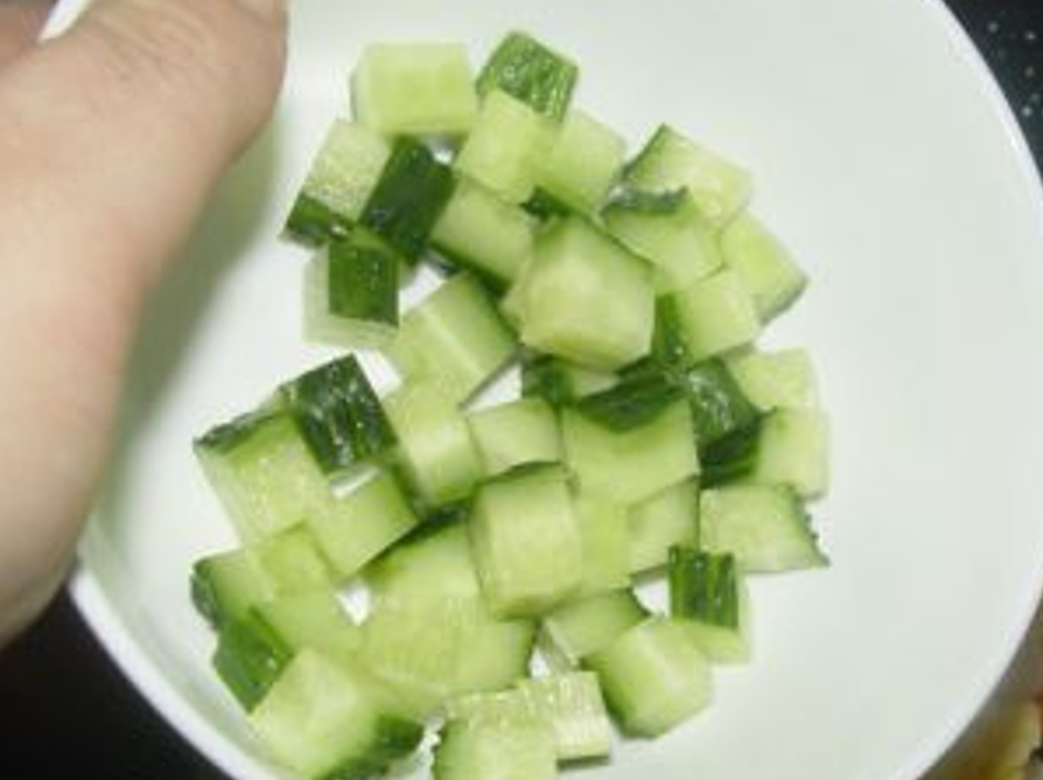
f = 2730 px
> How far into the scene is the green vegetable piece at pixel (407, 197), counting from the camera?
~32.9 centimetres.
